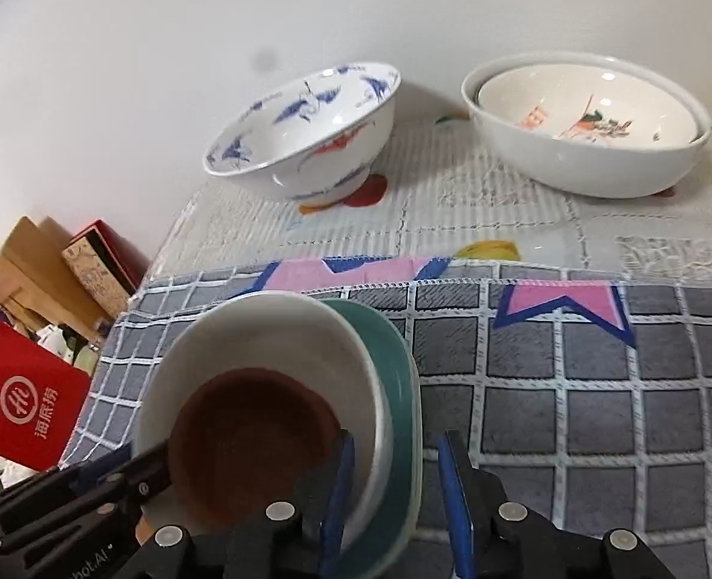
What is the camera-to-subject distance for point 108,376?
298mm

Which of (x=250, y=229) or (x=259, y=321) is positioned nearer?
(x=259, y=321)

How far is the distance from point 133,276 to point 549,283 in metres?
0.727

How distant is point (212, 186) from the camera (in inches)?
17.45

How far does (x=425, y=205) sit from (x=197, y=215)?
0.275 m

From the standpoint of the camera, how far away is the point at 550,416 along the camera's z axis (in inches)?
6.01

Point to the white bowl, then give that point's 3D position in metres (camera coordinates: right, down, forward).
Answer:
[281, 335], at (-0.033, 0.019, 0.159)

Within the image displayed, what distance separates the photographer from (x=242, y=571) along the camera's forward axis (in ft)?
0.170

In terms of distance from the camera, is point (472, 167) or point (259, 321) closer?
point (259, 321)

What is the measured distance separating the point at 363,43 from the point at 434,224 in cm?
22.1

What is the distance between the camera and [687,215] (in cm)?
18.7

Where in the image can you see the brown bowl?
(251, 437)

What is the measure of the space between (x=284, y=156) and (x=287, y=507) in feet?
0.712

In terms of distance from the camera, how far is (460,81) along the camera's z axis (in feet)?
1.083

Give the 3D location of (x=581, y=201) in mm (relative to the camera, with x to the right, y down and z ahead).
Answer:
(160, -70, 230)

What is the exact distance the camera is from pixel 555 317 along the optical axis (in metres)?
0.182

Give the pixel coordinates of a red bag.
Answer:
(21,401)

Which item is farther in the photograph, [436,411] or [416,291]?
[416,291]

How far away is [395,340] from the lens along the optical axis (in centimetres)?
17.2

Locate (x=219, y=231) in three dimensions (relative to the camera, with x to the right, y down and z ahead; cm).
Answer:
(-14.1, -6.4, 36.6)
